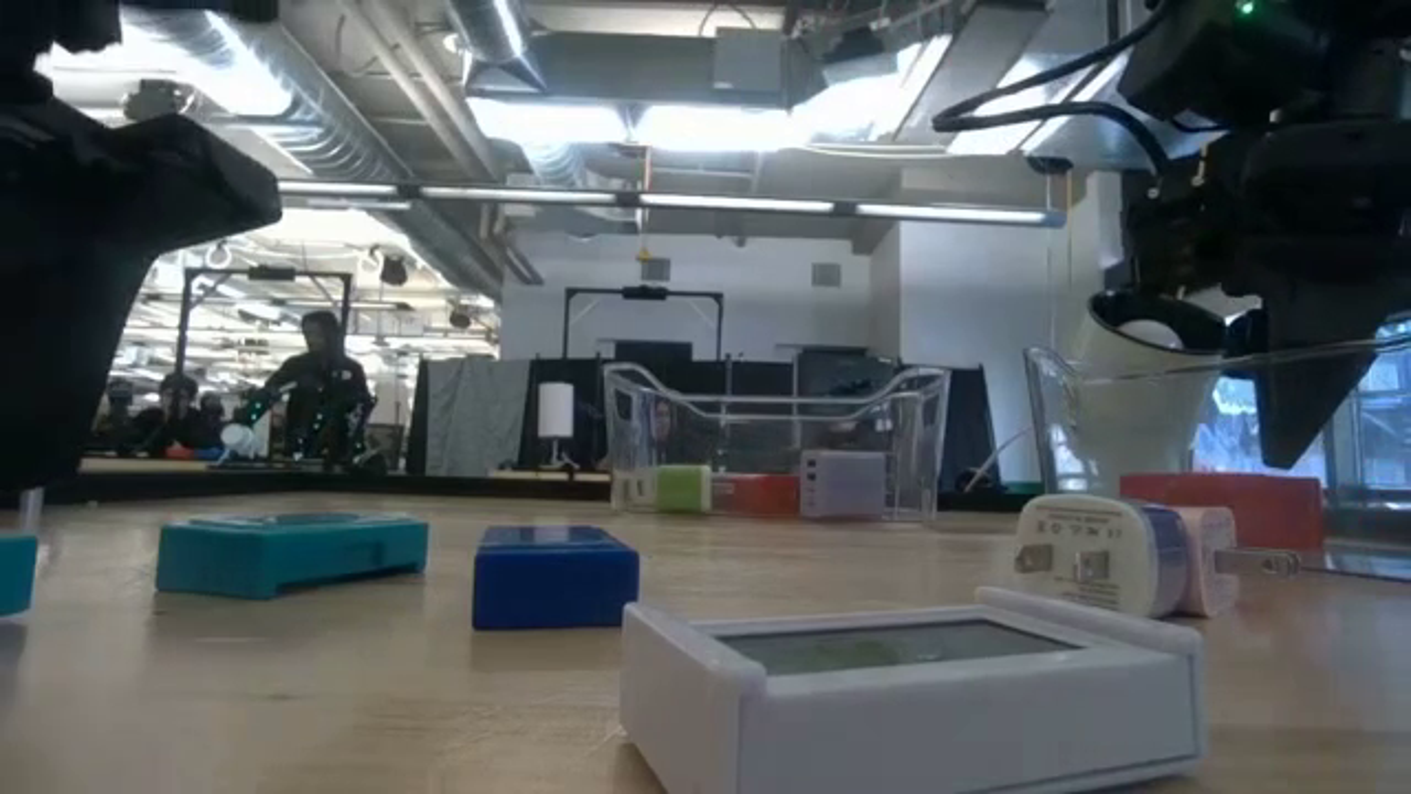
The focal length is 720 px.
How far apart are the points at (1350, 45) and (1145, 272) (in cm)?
13.3
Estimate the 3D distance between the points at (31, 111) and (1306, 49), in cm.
47.2
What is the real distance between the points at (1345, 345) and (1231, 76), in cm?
13.9
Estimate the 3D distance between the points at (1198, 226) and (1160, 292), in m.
0.049
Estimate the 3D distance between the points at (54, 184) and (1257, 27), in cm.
45.4
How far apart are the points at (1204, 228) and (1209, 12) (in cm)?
9.7
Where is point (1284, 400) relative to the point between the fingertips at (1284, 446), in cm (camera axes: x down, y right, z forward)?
-2.1, -1.6, -2.0
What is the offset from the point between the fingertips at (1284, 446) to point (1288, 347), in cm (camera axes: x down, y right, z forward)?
-4.3, -1.3, -1.8
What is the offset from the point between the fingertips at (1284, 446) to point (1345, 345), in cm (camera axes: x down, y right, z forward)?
-4.3, 0.2, -2.9
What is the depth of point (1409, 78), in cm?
33.5
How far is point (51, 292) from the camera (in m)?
0.163
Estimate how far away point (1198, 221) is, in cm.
35.2
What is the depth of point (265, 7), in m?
0.151
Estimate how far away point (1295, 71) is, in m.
0.333
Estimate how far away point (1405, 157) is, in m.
0.256
